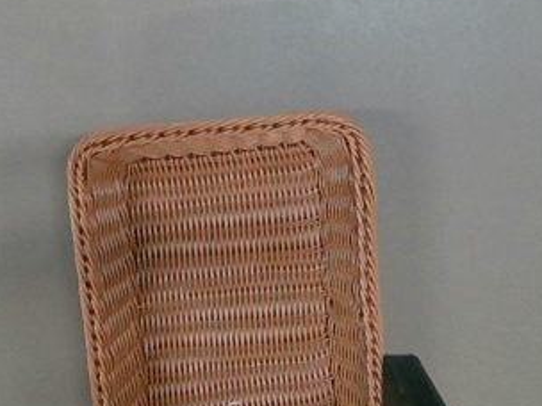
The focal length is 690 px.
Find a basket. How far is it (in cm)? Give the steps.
Location: (227, 232)
Endpoints: (87, 330), (378, 307)
Size in the image = √((378 - 87)² + (330 - 307)²) = 292 px
Physical size ≈ 24.0 cm
Depth = focal length × physical size / size in the image = 690 × 24.0 / 292 = 56.7 cm
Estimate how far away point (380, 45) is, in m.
0.59
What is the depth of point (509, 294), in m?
0.61
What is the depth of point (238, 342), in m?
0.62
